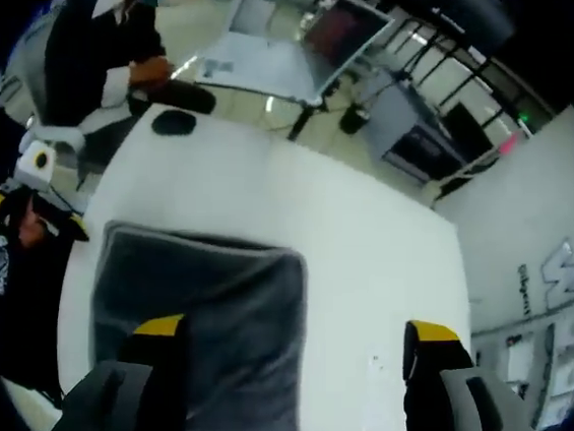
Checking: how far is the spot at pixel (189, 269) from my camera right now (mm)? 279 millimetres from the camera.
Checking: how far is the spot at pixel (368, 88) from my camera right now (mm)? 2089 millimetres from the camera.
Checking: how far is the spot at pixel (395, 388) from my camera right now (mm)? 318 millimetres from the camera.
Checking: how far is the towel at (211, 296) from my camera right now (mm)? 278 millimetres from the camera.
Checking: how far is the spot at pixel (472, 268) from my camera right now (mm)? 1692 millimetres from the camera.
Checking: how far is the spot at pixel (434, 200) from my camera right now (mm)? 2258 millimetres from the camera.
